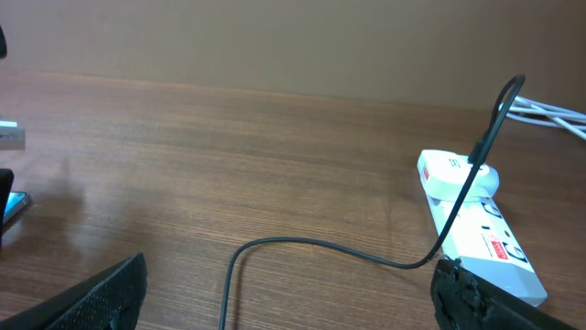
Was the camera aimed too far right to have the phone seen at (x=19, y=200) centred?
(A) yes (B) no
A
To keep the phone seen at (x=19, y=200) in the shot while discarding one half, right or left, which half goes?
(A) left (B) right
B
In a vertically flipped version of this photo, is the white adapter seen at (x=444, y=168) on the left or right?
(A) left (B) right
B
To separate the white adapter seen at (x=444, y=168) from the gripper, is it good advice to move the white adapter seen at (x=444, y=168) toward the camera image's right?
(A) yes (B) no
A
